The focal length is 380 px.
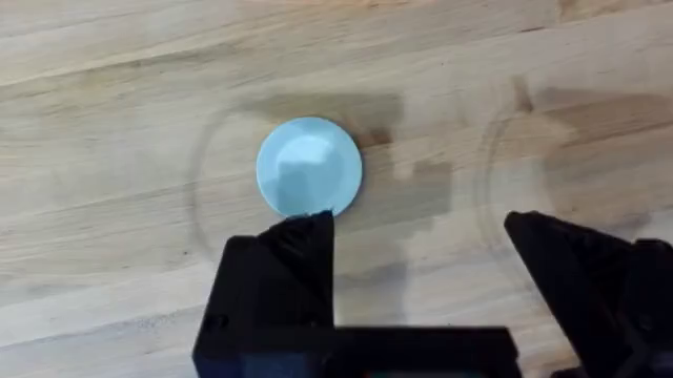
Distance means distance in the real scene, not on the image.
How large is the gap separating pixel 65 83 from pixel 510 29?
1.568 ft

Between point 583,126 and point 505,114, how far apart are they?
93 millimetres

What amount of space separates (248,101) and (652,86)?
1.490ft

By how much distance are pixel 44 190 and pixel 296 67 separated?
0.990ft

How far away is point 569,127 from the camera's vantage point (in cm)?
43.5

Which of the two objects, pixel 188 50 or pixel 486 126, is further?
pixel 486 126

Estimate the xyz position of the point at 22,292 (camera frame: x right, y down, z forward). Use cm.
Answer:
(-34.5, 11.1, 42.5)

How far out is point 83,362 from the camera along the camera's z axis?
1.442 ft

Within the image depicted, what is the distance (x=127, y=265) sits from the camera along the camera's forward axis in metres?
0.43

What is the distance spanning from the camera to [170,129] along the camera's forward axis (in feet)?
1.35

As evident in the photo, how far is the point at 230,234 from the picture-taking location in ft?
1.41

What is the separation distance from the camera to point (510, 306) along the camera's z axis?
45.9 centimetres

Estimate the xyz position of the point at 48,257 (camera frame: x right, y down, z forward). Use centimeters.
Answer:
(-31.4, 7.2, 42.2)

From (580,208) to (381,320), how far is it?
269 mm

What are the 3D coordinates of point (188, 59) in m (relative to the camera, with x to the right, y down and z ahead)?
(-0.153, -0.141, 0.404)

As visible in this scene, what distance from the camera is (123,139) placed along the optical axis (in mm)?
411

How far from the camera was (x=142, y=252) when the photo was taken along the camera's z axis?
427 millimetres

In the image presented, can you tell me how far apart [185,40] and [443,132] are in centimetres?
29.4

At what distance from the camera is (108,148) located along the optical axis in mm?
411

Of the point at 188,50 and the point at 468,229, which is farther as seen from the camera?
the point at 468,229

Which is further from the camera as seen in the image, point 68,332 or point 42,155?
point 68,332
